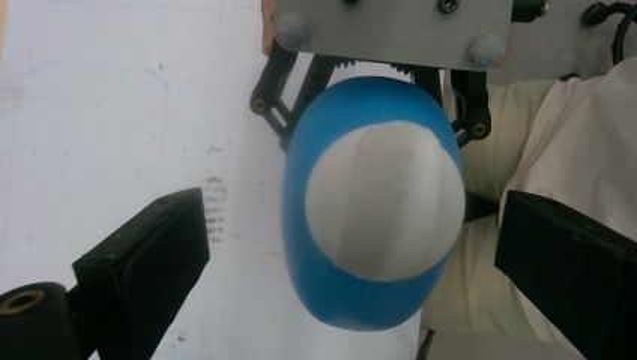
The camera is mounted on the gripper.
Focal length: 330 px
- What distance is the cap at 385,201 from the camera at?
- 0.061 m
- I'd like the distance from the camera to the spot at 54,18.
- 0.374 m
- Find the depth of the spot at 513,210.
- 0.104 m
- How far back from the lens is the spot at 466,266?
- 0.466 m
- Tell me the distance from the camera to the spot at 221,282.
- 0.360 m
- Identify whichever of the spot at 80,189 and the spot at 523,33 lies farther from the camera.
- The spot at 523,33
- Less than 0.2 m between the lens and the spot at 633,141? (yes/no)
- No
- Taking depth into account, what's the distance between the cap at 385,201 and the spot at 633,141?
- 0.447 m
